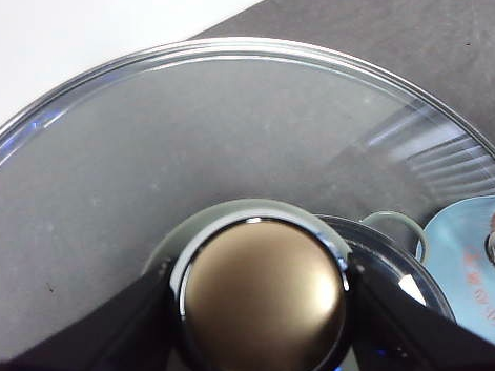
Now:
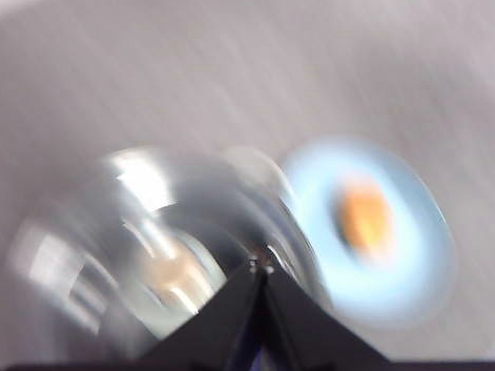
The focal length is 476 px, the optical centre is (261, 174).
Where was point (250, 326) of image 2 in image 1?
on the gripper
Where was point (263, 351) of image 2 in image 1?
on the gripper
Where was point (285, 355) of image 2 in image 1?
on the gripper
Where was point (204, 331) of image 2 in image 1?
on the gripper
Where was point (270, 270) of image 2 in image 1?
on the gripper
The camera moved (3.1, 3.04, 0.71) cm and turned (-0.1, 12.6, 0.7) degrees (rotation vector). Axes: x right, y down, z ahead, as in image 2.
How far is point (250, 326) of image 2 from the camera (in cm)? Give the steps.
In image 1: it moves with the camera, so can't triangulate
Estimated depth: about 10.3 cm
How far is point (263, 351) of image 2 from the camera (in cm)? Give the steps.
In image 1: it moves with the camera, so can't triangulate
Estimated depth: about 11.7 cm
